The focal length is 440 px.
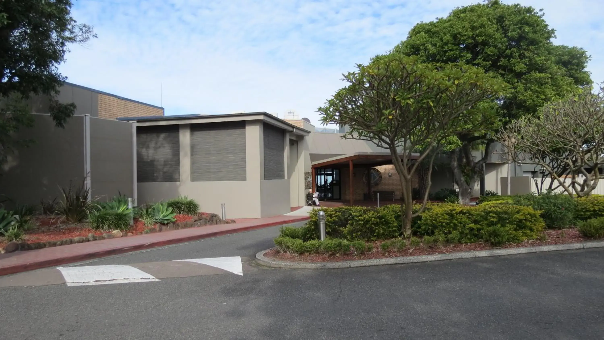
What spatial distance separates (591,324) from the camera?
4953 millimetres

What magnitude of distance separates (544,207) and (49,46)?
14.2 metres

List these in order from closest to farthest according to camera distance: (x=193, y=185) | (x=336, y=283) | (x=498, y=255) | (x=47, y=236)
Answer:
(x=336, y=283)
(x=498, y=255)
(x=47, y=236)
(x=193, y=185)

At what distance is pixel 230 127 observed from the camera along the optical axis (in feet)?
63.1

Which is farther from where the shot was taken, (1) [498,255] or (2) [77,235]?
(2) [77,235]

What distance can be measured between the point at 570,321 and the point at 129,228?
12.0 metres

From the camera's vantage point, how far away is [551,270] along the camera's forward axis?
7.37 meters

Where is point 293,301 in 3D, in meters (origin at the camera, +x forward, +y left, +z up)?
(6.10, 0.12, -1.80)

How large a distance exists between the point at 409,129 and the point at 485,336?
5.18m

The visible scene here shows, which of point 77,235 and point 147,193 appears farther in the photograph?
point 147,193

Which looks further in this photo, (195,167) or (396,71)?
(195,167)

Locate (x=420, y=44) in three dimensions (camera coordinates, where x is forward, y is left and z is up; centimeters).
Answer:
(2150, -573, 606)

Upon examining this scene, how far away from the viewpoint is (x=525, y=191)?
26.4 m

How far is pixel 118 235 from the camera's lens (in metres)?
12.8

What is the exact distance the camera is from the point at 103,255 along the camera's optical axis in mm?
10289

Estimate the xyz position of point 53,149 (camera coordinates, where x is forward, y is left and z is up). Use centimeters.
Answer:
(1551, 870, 71)

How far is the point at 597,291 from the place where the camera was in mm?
6184

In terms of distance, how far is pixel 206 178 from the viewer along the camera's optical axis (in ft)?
64.2

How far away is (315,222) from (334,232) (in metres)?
0.48

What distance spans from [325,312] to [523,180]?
24.8 meters

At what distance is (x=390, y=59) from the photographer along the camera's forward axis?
818 centimetres

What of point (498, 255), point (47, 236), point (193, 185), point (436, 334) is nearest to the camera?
point (436, 334)

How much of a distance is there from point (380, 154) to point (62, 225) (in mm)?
16212
